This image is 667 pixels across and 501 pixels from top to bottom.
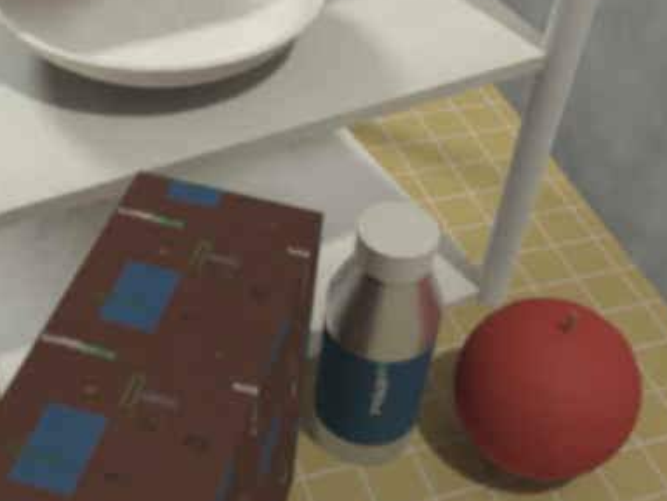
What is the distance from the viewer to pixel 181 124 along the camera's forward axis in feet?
1.17

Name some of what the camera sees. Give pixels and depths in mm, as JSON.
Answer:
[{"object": "bottle", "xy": [377, 336], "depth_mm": 375}]

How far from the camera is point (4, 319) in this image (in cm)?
46.3

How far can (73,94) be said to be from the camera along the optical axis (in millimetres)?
364

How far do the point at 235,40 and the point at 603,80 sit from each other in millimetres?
648

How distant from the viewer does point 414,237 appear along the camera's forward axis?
0.36m

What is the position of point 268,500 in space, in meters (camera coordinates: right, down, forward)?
(-0.023, 0.087, 0.348)

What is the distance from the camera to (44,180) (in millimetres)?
329

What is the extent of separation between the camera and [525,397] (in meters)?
0.39

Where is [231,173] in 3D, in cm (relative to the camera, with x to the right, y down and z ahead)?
(-5.6, -4.2, 55.3)

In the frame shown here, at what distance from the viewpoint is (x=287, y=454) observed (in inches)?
14.77

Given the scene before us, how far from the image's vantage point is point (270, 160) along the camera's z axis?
56.4cm
